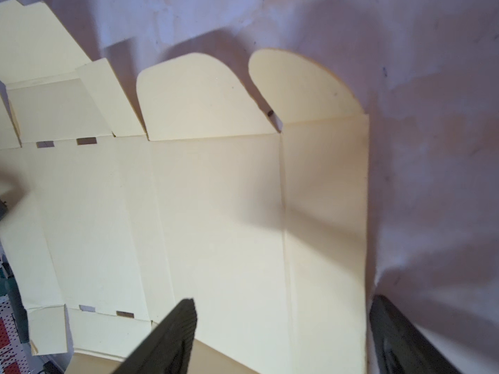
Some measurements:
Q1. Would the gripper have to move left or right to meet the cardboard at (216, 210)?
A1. left

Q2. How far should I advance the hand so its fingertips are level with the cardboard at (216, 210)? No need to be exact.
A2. 0.05 m

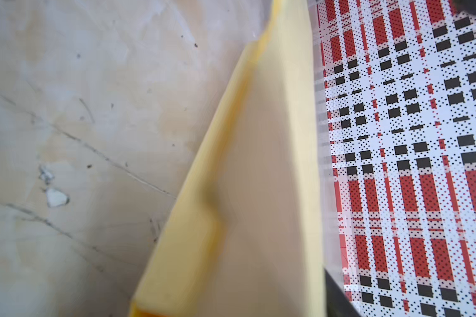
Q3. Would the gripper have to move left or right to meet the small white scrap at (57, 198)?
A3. left

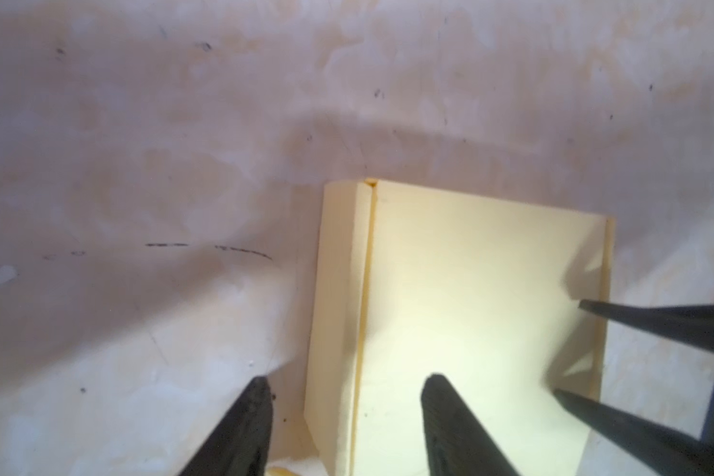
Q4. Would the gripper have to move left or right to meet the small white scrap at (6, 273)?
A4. left

